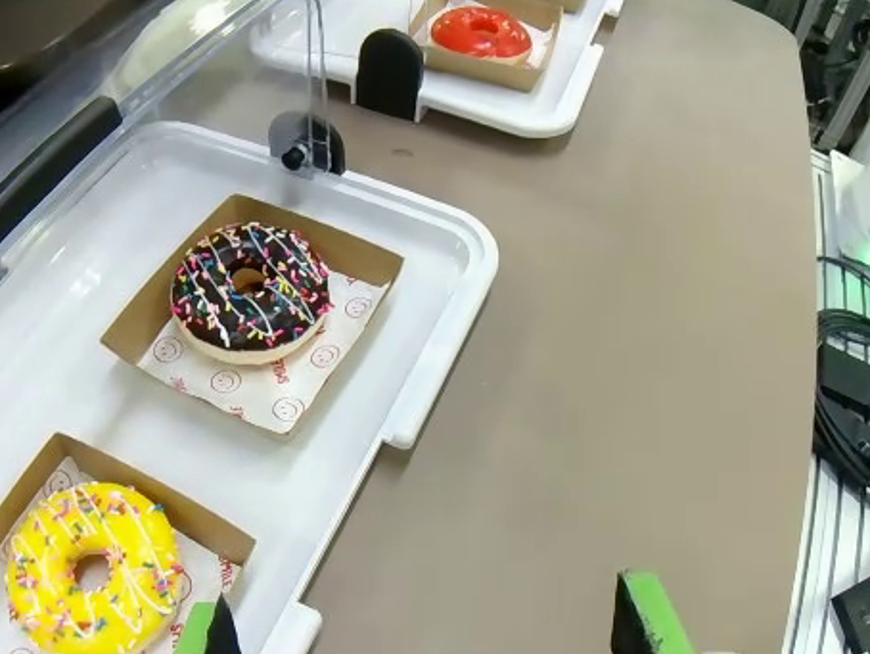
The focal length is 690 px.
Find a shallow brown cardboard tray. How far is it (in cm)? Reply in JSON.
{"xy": [190, 518], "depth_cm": 33.4}
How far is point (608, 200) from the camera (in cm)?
52.3
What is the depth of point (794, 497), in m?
0.40
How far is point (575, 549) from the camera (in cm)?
37.0
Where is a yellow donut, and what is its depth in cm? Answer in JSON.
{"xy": [106, 624], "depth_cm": 28.8}
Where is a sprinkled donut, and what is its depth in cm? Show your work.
Location: (250, 288)
Endpoints: (188, 339), (309, 249)
Span in the image = sqrt((309 - 188)**2 + (339 - 249)**2) = 151 px
Actual span ~ 9.0 cm
Distance from the camera = focal length * actual span / span in the image = 690 * 9.0 / 151 = 41.1 cm
